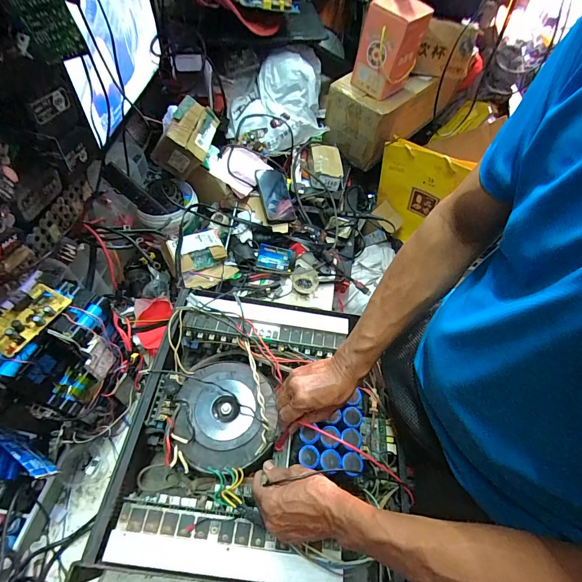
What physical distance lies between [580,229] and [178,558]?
56.1 cm

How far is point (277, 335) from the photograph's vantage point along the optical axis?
64.4cm

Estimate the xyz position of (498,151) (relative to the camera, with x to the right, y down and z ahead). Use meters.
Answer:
(0.206, -0.139, 0.333)

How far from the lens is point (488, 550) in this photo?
1.026ft

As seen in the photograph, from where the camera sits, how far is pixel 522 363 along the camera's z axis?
0.273 m

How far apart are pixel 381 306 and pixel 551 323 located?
240 millimetres

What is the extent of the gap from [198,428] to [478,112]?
1.308m

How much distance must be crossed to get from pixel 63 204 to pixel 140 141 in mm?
327

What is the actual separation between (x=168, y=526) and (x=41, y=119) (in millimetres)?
645

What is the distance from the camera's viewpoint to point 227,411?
55.3 centimetres

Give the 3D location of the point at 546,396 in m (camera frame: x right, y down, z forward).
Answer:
(0.202, 0.084, 0.266)

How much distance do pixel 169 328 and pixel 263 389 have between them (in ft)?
0.647

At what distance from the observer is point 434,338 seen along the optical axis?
411 millimetres

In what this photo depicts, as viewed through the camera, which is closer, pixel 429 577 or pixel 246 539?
pixel 429 577

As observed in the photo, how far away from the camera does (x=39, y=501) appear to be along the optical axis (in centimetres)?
50.7

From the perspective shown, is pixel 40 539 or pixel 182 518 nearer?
pixel 182 518

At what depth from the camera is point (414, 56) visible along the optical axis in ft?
2.812

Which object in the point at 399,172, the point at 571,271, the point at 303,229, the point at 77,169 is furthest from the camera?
the point at 399,172

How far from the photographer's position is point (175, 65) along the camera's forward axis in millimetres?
882

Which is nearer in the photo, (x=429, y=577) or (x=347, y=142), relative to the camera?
(x=429, y=577)

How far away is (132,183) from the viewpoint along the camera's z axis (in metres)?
0.730

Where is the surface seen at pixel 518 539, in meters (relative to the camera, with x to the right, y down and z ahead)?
(0.213, 0.232, 0.314)

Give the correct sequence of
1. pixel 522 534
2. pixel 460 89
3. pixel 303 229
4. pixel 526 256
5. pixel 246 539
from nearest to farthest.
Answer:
pixel 526 256, pixel 522 534, pixel 246 539, pixel 303 229, pixel 460 89
